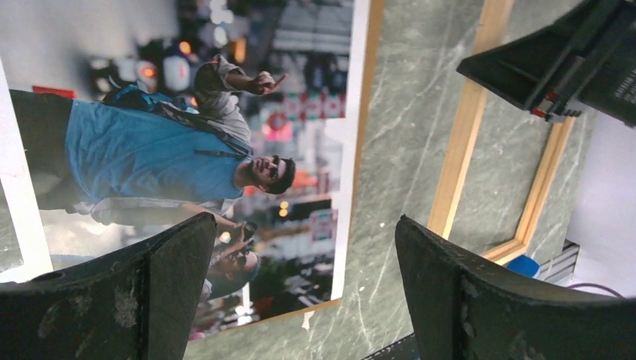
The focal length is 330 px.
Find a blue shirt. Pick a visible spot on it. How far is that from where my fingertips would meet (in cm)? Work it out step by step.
Where the fingertips would meet: at (303, 220), depth ≈ 14.9 cm
Blue shirt: at (133, 159), depth ≈ 26.3 cm
Forward = object depth - fingertip depth = 26.3 - 14.9 = 11.4 cm
Right of the fingertips ≈ -14.4 cm
Down from the fingertips ≈ -3.6 cm
Distance = sqrt(forward^2 + right^2 + down^2) = sqrt(11.4^2 + (-14.4)^2 + (-3.6)^2) = 18.7 cm
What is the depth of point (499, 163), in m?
0.494
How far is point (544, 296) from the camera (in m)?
0.060
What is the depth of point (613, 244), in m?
0.663
